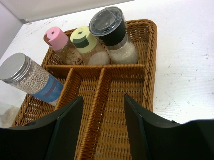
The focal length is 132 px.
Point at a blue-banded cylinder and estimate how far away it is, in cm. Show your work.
Location: (30, 80)
Opposite edges: (24, 92), (38, 64)
Apparent span = sqrt((38 - 24)^2 + (92 - 64)^2) = 31 px
Real span ≈ 5.9 cm
Distance from the camera = focal length * real span / apparent span = 132 * 5.9 / 31 = 25.1 cm
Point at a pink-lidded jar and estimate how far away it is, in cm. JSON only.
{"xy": [56, 38], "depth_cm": 29.7}
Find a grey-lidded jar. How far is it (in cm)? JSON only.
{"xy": [108, 23], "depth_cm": 21.2}
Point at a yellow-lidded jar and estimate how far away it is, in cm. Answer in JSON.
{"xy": [83, 39], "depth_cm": 25.5}
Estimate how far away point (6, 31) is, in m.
0.67
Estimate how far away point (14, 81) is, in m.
0.22
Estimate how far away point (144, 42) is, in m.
0.33
